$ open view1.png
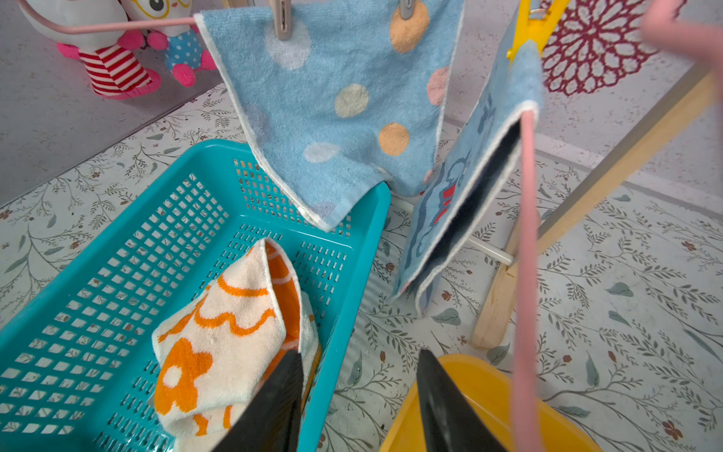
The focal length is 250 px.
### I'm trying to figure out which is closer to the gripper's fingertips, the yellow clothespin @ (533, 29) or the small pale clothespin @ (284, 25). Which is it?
yellow clothespin

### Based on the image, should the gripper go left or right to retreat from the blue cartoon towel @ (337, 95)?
right

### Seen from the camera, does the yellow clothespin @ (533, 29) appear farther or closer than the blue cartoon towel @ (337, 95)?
closer

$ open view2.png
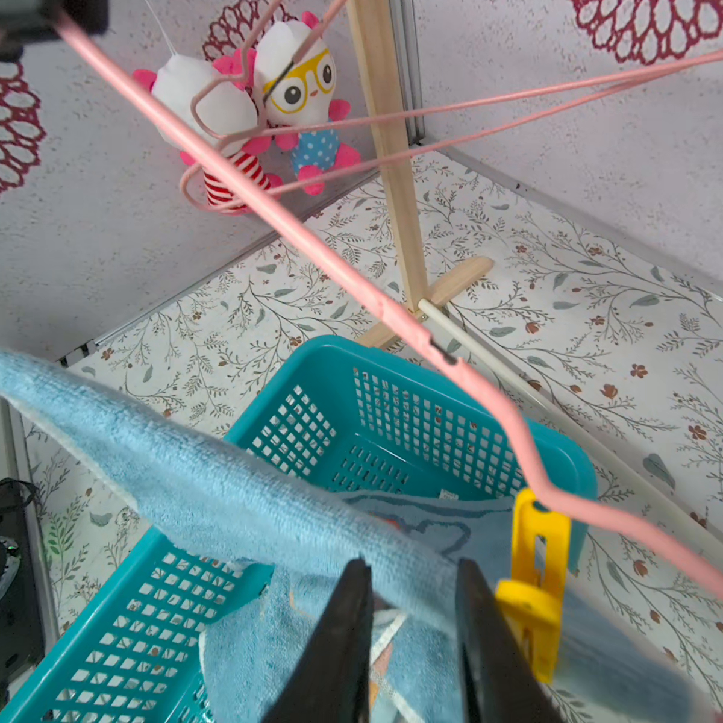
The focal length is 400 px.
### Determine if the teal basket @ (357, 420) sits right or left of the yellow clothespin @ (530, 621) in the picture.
left

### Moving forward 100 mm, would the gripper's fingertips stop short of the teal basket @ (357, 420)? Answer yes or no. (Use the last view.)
yes

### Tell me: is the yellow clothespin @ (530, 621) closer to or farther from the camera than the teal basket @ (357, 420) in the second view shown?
closer

